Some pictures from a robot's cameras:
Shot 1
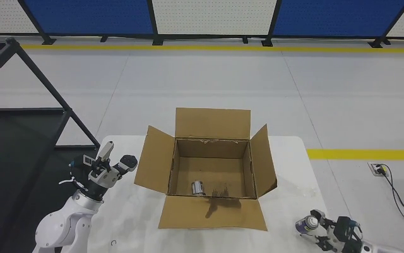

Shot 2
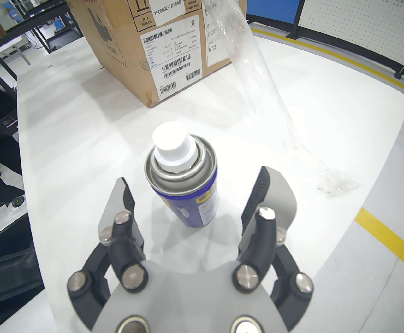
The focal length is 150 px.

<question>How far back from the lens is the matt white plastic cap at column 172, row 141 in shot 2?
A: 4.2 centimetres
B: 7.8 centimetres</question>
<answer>B</answer>
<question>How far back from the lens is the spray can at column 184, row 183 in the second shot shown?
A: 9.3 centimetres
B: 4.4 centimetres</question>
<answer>A</answer>
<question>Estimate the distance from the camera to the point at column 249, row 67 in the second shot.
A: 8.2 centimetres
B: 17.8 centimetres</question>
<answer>B</answer>
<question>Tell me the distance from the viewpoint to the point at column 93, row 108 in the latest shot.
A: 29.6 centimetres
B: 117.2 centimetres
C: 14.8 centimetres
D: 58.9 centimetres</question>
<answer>A</answer>
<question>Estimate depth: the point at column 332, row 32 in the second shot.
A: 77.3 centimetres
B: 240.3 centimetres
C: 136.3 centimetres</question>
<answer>C</answer>
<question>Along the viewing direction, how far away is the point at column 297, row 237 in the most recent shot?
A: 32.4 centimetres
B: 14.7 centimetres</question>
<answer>B</answer>
